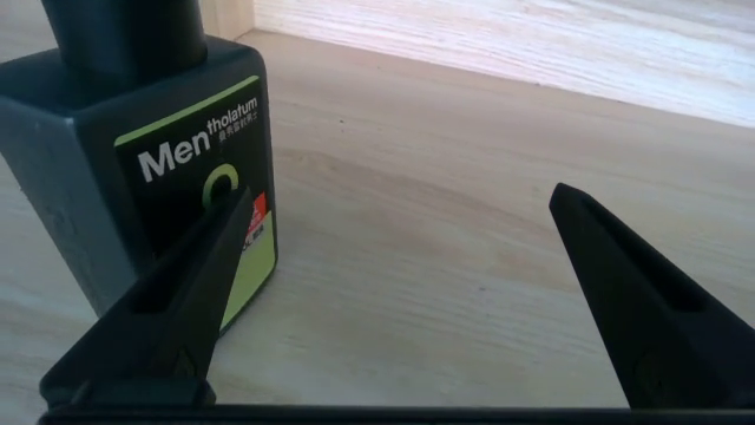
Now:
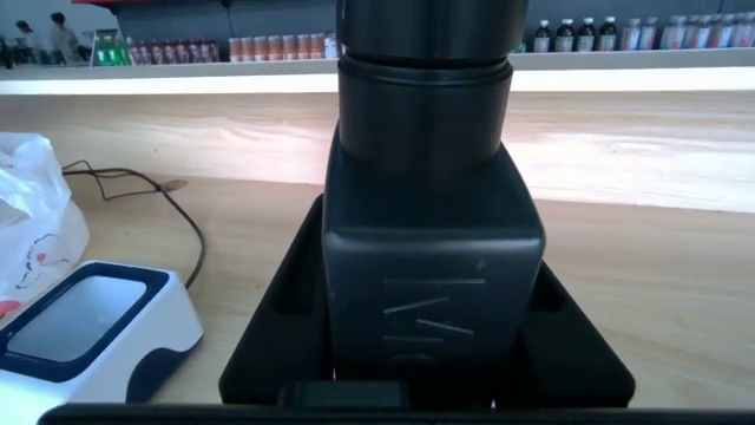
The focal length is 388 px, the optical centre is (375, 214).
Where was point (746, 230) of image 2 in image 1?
[638, 121]
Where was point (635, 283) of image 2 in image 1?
[503, 153]
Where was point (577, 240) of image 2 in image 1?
[458, 105]
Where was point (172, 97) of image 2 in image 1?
out of view
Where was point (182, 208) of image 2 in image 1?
out of view
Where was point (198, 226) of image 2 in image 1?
out of view
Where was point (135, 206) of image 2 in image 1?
out of view
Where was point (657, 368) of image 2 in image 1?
[489, 234]
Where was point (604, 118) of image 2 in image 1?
out of view
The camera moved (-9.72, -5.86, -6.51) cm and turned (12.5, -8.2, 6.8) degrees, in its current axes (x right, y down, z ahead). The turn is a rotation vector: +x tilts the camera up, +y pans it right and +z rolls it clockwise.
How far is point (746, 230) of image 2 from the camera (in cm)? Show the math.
Same point in image 1: (638, 121)
Lens distortion: small
With the camera's turn undone = (638, 121) rotated by (-12.5, 8.2, -6.8) degrees = (706, 166)
Disparity in y = 166 - 230 = -64 px
Pixels from centre = 166 - 214 = -48 px
Depth = (focal length * move down - pixels from centre * move ahead) / disparity = (388 * (-5.86) - (-48) * (-6.51)) / (-64) = (-2273.68 - 312.48) / (-64) = -2586.16 / (-64) = 40.4 cm
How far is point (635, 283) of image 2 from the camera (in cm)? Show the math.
Same point in image 1: (503, 153)
Lens distortion: small
With the camera's turn undone = (503, 153) rotated by (-12.5, 8.2, -6.8) degrees = (562, 218)
Disparity in x = 562 - 635 = -73 px
Pixels from centre = 562 - 375 = 187 px
Depth = (focal length * move right - pixels from centre * move ahead) / disparity = (388 * (-9.72) - 187 * (-6.51)) / (-73) = (-3771.36 - (-1217.37)) / (-73) = -2553.99 / (-73) = 35.0 cm
